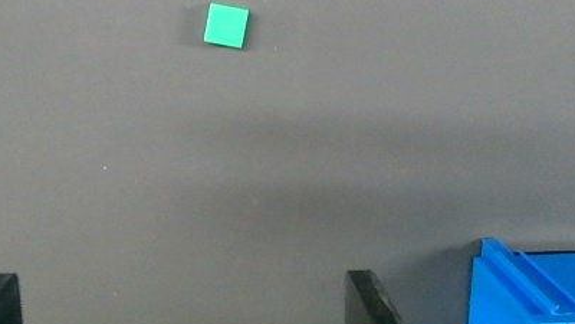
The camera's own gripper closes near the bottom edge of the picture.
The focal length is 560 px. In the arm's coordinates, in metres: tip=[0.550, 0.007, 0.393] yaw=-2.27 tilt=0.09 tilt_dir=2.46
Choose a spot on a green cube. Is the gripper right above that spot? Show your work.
Green cube: at (226, 23)
Spot straight below the gripper: (209, 88)
Error right in the image ≈ 0.018 m
Error up in the image ≈ 0.065 m
Image right, in the arm's axes = (cos(yaw), sin(yaw)) = (cos(-2.27), sin(-2.27)) = (-0.644, -0.765)
Image up, in the arm's axes = (-sin(yaw), cos(yaw)) = (0.765, -0.644)
Move = error right · image right + error up · image up = 0.018 · (-0.644, -0.765) + 0.065 · (0.765, -0.644) = (0.038, -0.056) m
Goal = tip + move = (0.550, 0.007) + (0.038, -0.056) = (0.588, -0.049) m
Length of the move = √(0.038² + (-0.056)²) = 0.068 m
Lined up (within 0.02 m)? 0.068 ≥ 0.02, so no
